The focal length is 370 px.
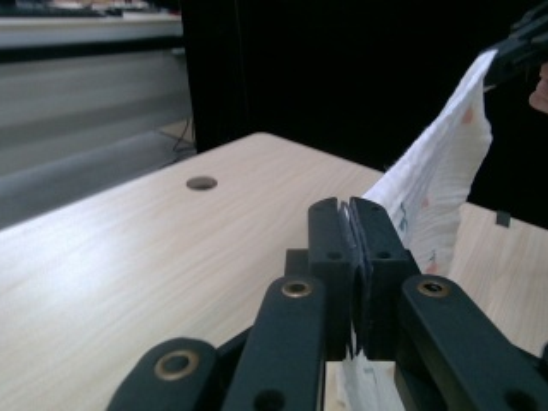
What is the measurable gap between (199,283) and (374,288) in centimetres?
36.4

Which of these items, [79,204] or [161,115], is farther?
[161,115]

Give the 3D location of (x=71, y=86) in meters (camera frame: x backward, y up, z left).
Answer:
(-1.466, 0.451, 0.763)

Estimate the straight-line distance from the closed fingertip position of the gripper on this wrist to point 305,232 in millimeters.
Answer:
400

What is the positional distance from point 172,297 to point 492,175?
111.9 cm

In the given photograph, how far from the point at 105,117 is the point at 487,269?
1592mm

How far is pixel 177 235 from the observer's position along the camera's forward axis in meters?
0.491

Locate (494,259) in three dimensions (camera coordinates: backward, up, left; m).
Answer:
(-0.473, -0.073, -0.296)

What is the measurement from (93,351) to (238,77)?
1.181m

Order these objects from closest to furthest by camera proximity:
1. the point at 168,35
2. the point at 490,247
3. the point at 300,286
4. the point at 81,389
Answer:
the point at 300,286 → the point at 81,389 → the point at 490,247 → the point at 168,35

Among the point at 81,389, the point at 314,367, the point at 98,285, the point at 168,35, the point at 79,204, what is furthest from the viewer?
the point at 168,35

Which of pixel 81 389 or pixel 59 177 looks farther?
pixel 59 177

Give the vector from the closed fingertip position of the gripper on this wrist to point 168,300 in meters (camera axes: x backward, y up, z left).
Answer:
(-0.285, -0.093, 0.129)

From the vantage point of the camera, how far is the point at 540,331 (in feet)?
1.216

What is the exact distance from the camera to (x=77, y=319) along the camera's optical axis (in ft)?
1.220

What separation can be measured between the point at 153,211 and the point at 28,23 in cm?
109.9

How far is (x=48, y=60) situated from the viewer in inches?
53.11

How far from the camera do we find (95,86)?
153.9 cm

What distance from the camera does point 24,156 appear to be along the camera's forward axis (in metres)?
1.431

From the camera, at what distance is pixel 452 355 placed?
5.1 centimetres

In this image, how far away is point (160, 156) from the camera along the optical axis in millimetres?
2060

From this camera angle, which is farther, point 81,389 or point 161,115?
point 161,115

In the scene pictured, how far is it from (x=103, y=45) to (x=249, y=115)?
0.604 m

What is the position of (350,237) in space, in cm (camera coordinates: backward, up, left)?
(-9.3, -0.8, -2.0)

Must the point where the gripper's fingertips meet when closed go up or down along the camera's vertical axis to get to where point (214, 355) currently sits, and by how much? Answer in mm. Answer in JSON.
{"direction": "down", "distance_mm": 16}

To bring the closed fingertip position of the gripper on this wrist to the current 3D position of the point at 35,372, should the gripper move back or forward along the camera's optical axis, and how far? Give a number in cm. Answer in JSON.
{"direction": "forward", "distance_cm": 21.4}

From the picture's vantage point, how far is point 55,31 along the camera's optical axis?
4.289 ft
